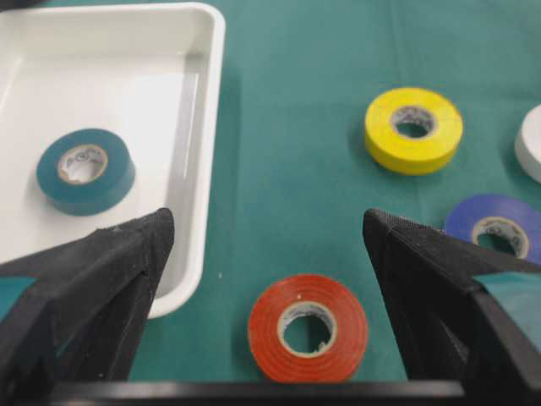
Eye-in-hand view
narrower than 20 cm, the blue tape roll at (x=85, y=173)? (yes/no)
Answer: yes
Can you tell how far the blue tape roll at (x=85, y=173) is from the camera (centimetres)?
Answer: 42.8
